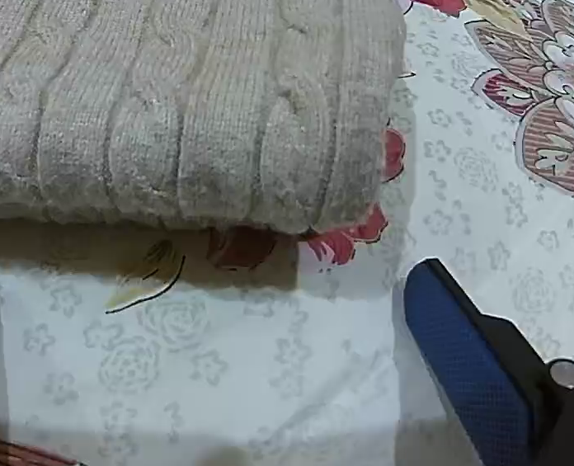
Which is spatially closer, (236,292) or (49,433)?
(49,433)

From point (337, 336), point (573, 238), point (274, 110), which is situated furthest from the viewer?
point (573, 238)

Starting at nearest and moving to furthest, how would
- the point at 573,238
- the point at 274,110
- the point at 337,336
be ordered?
1. the point at 274,110
2. the point at 337,336
3. the point at 573,238

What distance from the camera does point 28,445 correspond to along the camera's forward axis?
0.086 metres

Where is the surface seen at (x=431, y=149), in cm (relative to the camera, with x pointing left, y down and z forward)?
(-4.1, -2.2, 13.7)

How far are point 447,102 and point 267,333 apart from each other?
3.56 inches

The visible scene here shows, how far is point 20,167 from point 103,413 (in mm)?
51

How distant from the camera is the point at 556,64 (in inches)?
6.62

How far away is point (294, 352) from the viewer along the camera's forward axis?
10.5 centimetres

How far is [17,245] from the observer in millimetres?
106

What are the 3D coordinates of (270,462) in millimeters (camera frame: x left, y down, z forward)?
(2, 46, 94)

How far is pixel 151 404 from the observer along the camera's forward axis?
0.095 meters

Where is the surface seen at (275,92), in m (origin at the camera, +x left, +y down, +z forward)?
(0.002, -0.024, 0.085)

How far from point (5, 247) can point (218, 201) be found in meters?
0.057

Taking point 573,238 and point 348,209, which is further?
point 573,238

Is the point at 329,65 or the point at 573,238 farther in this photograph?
the point at 573,238

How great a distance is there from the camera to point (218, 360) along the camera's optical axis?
4.01 inches

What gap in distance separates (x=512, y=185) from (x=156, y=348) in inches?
4.11

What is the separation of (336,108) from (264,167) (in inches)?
0.64

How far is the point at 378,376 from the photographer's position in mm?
105

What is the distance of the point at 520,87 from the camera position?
0.157 metres

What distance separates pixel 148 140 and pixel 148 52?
0.019 m

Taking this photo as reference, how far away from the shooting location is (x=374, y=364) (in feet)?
0.349
